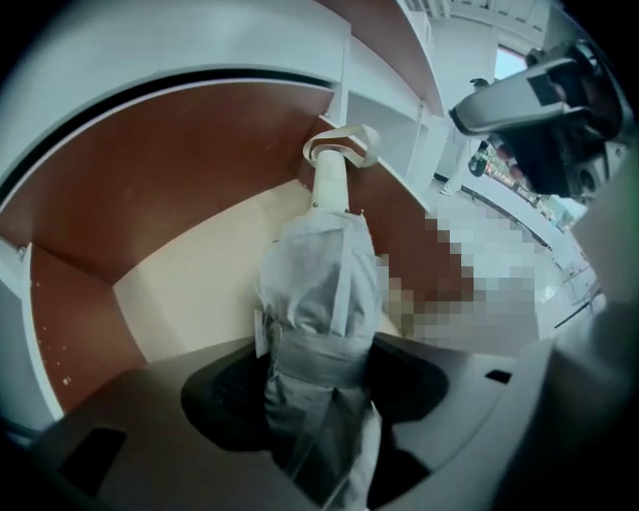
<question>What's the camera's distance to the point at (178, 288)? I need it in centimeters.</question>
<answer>Around 11.8 centimeters</answer>
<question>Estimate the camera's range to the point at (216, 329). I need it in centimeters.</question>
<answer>Around 11.9 centimeters</answer>
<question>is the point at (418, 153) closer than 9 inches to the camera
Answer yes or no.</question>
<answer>No</answer>
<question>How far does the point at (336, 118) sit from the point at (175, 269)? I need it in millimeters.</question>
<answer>Around 245 millimeters</answer>
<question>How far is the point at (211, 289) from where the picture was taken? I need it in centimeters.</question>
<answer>Around 13.1 centimeters</answer>
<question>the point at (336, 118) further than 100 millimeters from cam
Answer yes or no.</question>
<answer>Yes</answer>
